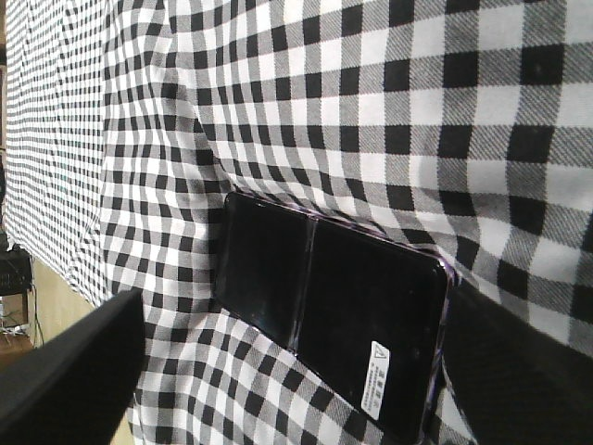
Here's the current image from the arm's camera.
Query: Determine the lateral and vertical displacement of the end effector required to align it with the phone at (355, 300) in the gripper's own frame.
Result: right by 1.0 in, down by 1.4 in
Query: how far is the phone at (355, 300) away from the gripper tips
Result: 3.1 in
